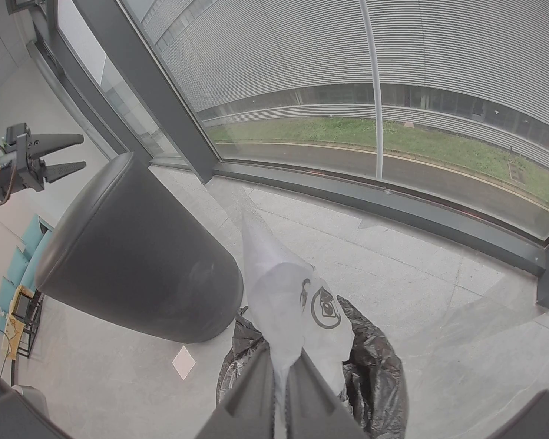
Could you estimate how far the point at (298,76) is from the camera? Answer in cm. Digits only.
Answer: 45.2
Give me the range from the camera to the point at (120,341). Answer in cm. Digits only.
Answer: 57.6
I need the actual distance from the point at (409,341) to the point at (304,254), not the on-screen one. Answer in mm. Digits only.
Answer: 342
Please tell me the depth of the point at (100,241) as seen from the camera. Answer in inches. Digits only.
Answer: 8.2
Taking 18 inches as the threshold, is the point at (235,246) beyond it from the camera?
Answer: yes
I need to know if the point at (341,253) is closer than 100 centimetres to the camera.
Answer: yes
